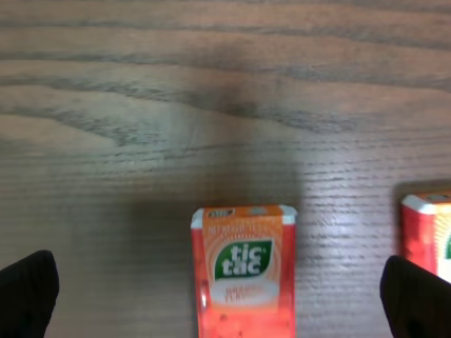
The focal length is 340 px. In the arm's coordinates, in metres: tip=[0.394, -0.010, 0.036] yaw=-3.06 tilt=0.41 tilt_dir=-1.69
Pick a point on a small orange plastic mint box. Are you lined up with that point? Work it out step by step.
Small orange plastic mint box: pixel (241, 234)
Where the gripper would land: (210, 242)
Gap right in the image ≈ 0.010 m
Gap up in the image ≈ 0.003 m
Image right, in the arm's axes = (cos(yaw), sin(yaw)) = (cos(-3.06), sin(-3.06)) = (-0.997, -0.082)
Image up, in the arm's axes = (-sin(yaw), cos(yaw)) = (0.082, -0.997)
Move = gap right × image right + gap up × image up = 0.010 × (-0.997, -0.082) + 0.003 × (0.082, -0.997) = (-0.010, -0.004) m
Target = tip + move = (0.394, -0.010) + (-0.010, -0.004) = (0.384, -0.014) m
Distance to move = √((-0.010)² + (-0.004)²) = 0.011 m
Lined up (within 0.02 m)? 0.011 < 0.02, so yes
